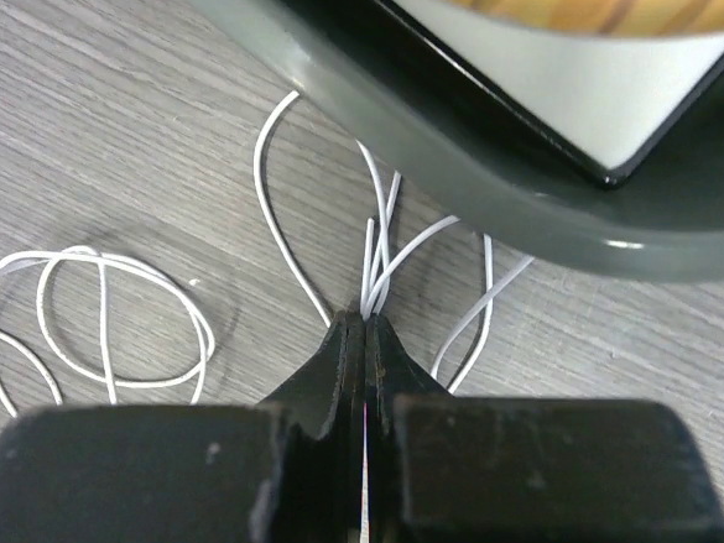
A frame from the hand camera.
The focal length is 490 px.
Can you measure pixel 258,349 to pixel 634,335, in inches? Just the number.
4.6
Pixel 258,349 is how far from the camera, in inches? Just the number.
6.4
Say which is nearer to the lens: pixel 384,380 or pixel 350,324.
pixel 384,380
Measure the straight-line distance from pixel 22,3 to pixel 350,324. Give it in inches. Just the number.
5.0
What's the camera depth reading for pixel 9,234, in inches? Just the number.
6.3
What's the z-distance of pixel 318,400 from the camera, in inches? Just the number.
3.3
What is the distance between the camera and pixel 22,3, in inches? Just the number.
5.4
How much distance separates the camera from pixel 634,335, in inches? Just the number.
5.6
